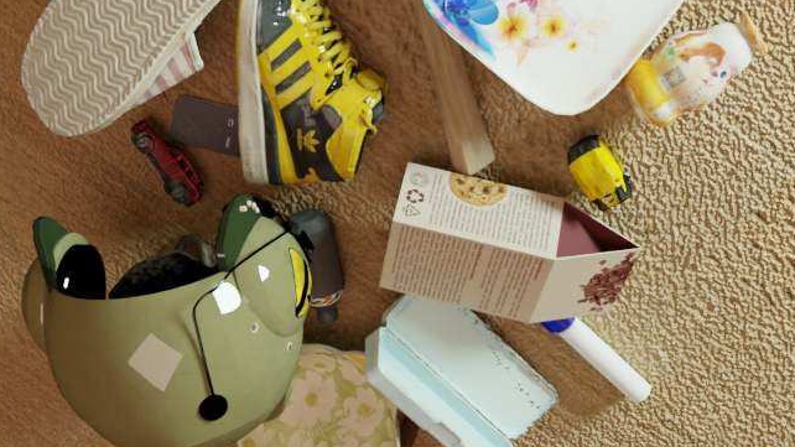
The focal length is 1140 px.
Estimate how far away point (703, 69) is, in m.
0.88
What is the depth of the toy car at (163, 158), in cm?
104.7
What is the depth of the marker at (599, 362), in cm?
106.5
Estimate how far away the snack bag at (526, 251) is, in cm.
99.1
